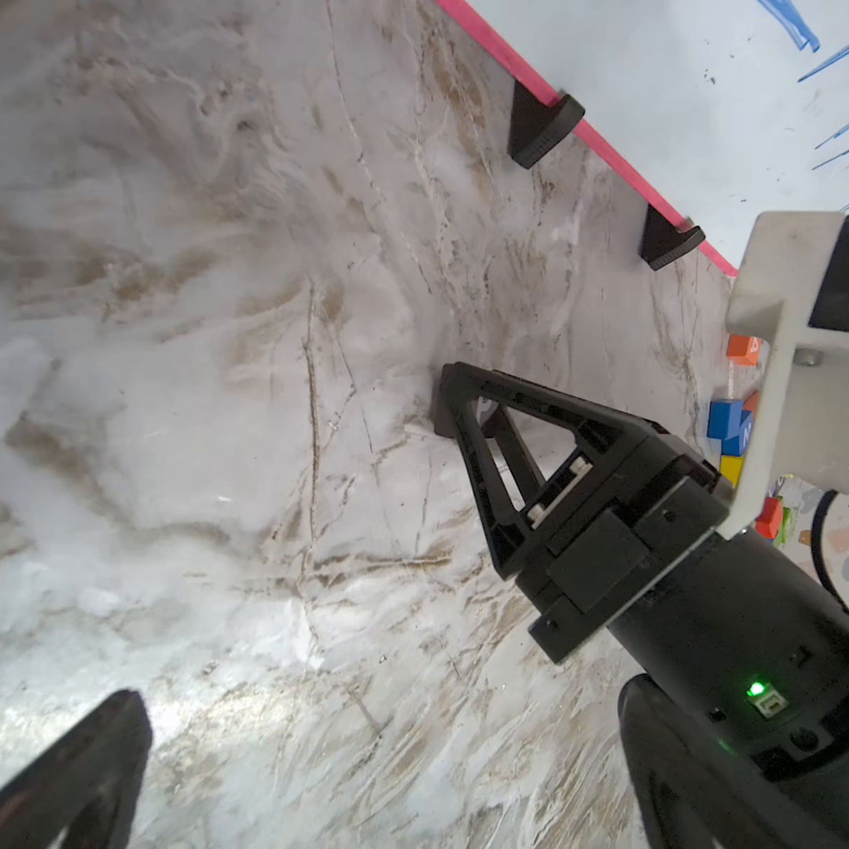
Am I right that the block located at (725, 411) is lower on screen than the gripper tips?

No.

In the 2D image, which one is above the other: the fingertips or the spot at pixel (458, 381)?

The spot at pixel (458, 381) appears above the fingertips in the 2D image.

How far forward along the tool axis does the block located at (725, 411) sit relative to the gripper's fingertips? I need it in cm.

Around 30.3cm forward.

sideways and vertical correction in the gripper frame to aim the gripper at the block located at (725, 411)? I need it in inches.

Shift 11.2in right and 2.8in down.

